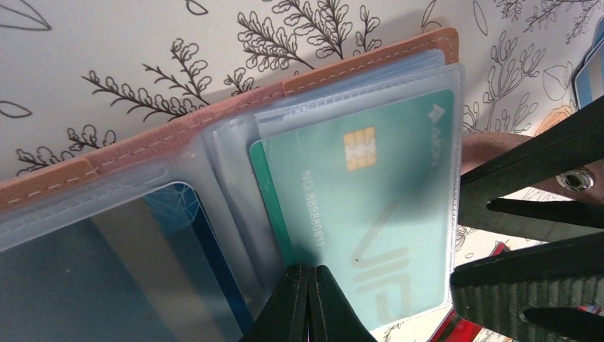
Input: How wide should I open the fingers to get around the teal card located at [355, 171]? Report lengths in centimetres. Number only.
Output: 6
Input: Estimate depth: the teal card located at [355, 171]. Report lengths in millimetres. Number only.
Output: 82
